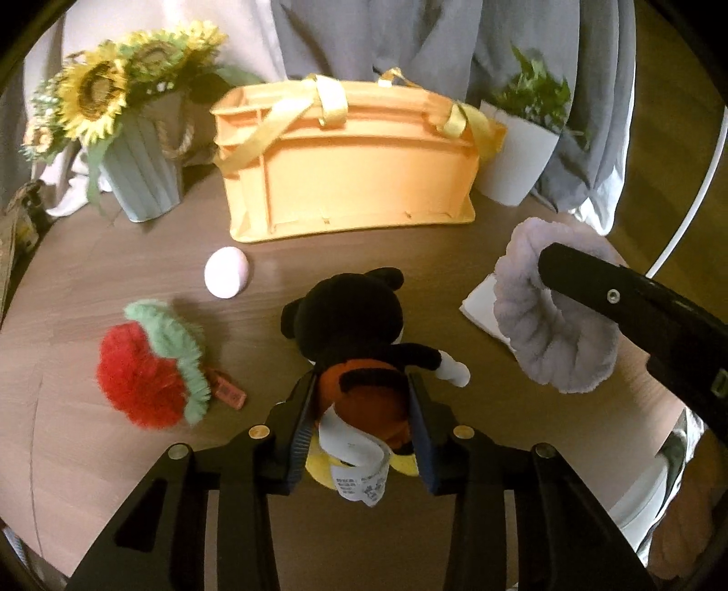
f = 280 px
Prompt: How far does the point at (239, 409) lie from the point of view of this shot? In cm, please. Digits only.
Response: 16.5

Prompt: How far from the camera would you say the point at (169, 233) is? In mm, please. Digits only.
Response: 267

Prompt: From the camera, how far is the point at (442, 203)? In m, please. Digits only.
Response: 0.298

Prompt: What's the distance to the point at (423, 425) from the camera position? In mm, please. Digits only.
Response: 84

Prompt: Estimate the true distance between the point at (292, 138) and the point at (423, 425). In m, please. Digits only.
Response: 0.212

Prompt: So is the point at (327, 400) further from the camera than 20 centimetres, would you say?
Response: No.

